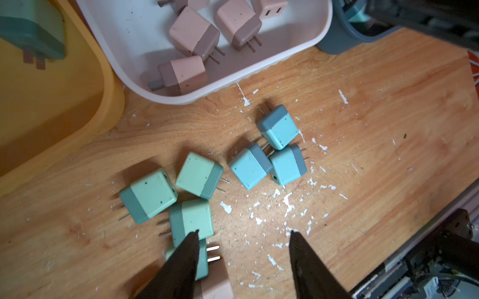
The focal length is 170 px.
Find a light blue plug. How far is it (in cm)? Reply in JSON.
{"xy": [278, 129], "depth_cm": 22.4}
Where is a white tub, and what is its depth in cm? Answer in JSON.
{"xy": [130, 25], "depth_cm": 19.4}
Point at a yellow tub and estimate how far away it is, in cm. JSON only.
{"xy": [62, 104], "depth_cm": 17.8}
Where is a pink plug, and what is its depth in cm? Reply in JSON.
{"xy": [238, 22], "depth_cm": 20.1}
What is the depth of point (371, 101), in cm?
30.4
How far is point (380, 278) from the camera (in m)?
0.317
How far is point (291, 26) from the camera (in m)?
0.242
